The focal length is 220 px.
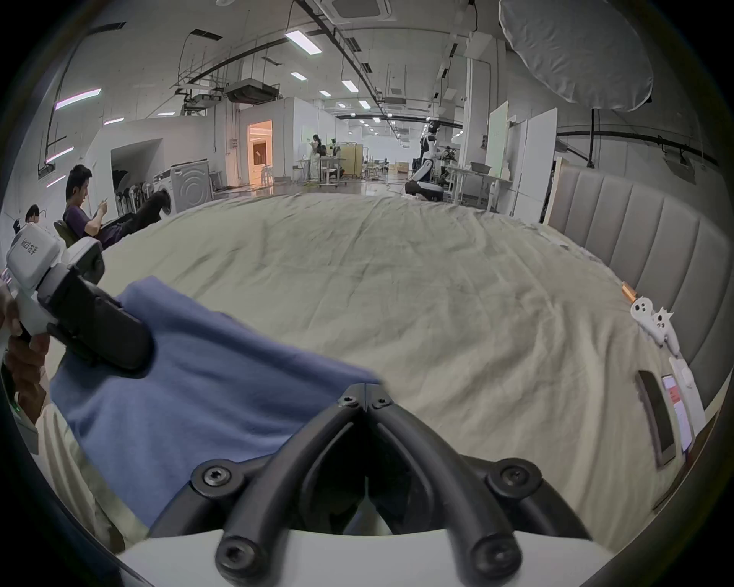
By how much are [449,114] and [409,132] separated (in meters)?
1.536

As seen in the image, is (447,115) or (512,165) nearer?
(512,165)

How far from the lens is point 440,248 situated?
1.316ft

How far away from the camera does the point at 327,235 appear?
42.5cm

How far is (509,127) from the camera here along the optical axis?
2579 millimetres

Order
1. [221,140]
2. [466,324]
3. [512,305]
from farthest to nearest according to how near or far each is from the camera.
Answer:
1. [221,140]
2. [512,305]
3. [466,324]

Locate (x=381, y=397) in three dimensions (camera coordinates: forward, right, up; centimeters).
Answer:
(8.6, 0.6, -4.4)

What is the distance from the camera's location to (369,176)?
6.155 metres

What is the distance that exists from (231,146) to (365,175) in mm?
4685

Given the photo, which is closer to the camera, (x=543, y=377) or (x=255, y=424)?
(x=255, y=424)

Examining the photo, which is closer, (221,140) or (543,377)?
(543,377)

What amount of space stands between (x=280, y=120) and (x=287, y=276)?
24.950 ft

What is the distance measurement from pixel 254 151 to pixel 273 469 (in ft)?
27.303

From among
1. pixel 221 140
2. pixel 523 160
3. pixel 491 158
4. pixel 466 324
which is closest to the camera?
pixel 466 324

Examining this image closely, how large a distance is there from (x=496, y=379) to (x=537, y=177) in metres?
3.076

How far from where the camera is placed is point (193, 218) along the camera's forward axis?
0.599 meters

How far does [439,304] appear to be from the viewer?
9.92 inches

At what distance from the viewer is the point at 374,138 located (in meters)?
5.895

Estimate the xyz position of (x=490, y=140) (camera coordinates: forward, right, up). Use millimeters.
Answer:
(3069, 2387, 2988)

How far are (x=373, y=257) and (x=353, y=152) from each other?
7129 millimetres

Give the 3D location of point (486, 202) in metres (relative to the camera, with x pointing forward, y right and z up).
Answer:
(4.199, 2.710, 2.089)

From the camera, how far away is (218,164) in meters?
5.162

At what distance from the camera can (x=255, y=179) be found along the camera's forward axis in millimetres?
5939
